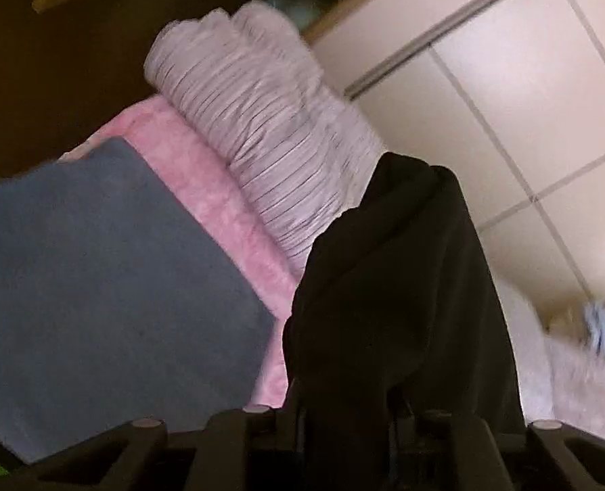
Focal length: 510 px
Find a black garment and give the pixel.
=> (392,295)
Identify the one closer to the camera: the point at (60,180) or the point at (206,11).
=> point at (60,180)
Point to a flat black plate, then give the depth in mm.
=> No flat black plate visible.
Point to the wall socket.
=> Wall socket not visible.
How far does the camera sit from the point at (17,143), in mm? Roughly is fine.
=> 1159
